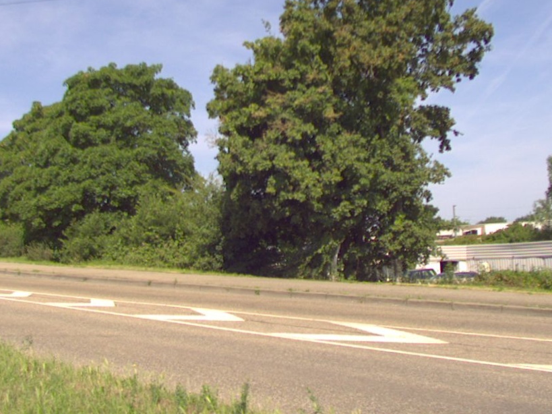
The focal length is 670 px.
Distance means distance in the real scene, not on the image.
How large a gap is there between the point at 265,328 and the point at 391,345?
2.27m

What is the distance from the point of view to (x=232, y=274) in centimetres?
2145

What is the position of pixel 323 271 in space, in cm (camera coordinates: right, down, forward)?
(149, 199, 2141)

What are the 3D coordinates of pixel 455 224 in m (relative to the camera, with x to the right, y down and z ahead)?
(5.82, 0.56, 22.26)

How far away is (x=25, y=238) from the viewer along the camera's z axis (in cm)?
3349

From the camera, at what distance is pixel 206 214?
2411 centimetres

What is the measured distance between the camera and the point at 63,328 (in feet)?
32.0

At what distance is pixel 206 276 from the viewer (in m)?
20.5

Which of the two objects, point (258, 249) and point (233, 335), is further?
point (258, 249)

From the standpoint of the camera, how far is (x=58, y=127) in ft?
111

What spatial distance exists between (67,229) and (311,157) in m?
13.8

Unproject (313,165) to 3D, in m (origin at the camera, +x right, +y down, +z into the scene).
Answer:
(1.12, -1.23, 20.92)

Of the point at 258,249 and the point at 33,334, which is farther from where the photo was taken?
the point at 258,249

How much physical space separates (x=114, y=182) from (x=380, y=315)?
70.8ft

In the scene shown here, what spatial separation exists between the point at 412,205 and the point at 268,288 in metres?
8.06

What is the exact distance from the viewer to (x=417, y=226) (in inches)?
844

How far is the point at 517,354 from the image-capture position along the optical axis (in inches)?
329

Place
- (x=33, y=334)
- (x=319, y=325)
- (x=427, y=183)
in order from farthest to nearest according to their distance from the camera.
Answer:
(x=427, y=183) → (x=319, y=325) → (x=33, y=334)

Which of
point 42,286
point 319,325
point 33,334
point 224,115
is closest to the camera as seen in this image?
point 33,334

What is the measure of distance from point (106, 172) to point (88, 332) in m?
23.2

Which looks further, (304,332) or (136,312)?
(136,312)

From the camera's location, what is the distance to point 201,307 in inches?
519

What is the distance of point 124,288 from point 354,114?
8.71 meters
